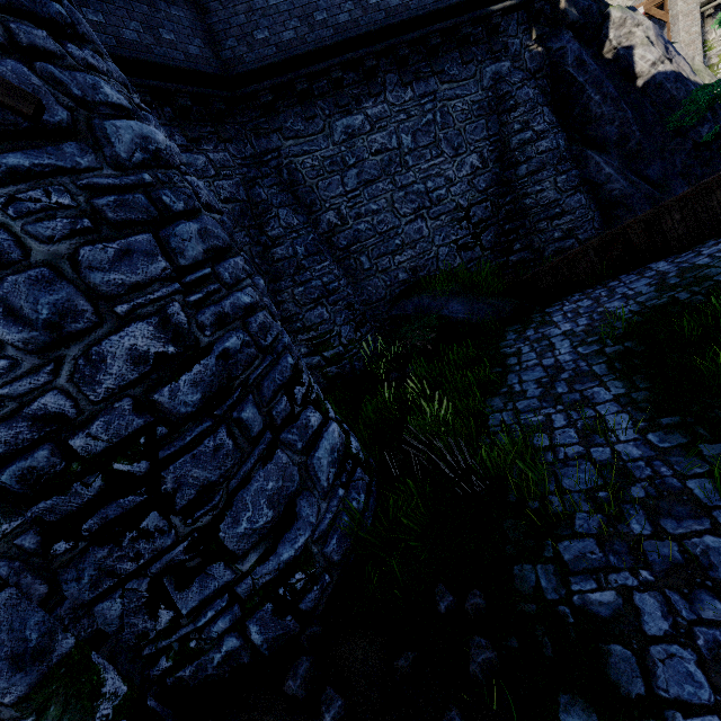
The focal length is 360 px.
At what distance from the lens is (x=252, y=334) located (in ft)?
14.1

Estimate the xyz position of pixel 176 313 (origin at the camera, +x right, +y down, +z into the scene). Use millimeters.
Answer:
(-1742, -442, 3410)

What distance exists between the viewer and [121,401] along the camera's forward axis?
301 cm

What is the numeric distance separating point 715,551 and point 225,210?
1002 centimetres

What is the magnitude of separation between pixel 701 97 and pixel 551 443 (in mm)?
10151

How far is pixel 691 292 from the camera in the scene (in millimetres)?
6555

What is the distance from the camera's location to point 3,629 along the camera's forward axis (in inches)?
95.2

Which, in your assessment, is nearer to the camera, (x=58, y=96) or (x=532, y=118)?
(x=58, y=96)

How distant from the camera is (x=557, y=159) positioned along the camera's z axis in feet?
35.5

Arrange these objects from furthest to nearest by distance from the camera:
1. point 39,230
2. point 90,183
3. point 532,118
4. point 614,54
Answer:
point 614,54
point 532,118
point 90,183
point 39,230

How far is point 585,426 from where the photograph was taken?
192 inches

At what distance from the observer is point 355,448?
18.1 ft

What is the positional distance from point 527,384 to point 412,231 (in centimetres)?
683

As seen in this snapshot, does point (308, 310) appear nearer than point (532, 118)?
Yes

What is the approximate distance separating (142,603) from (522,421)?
5.10m

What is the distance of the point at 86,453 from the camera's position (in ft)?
9.59

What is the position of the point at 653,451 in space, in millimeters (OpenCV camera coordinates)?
(3336, 1031, 4098)

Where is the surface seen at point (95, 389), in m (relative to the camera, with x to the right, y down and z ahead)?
(-2.14, 0.23, 2.91)

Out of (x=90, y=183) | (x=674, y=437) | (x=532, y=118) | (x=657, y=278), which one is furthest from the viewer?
(x=532, y=118)

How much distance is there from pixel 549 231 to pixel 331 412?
32.2 feet

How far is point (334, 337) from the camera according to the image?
382 inches

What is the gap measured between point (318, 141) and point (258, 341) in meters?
8.24

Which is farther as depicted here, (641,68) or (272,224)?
(641,68)
